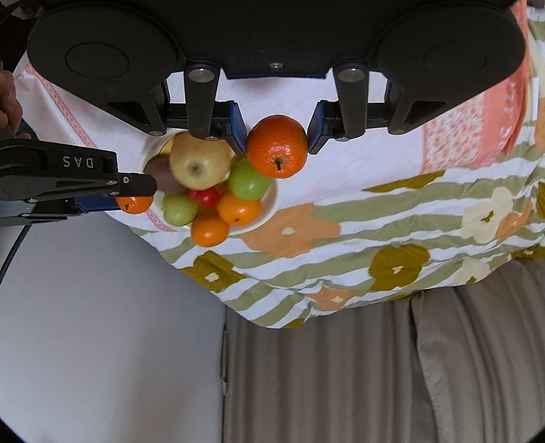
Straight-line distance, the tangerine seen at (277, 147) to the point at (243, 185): 17.4 cm.
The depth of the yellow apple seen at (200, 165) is 26.7 cm.
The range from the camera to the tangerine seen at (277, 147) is 13.5 cm.
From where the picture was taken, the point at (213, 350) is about 119.3 cm away.
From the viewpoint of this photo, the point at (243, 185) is 30.4 cm away.
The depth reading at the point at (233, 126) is 11.2 cm.
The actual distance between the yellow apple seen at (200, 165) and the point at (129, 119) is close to 18.8 cm.
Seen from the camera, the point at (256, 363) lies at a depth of 122.0 cm.
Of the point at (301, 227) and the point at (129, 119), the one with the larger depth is the point at (301, 227).
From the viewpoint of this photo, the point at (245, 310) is 104.5 cm away.
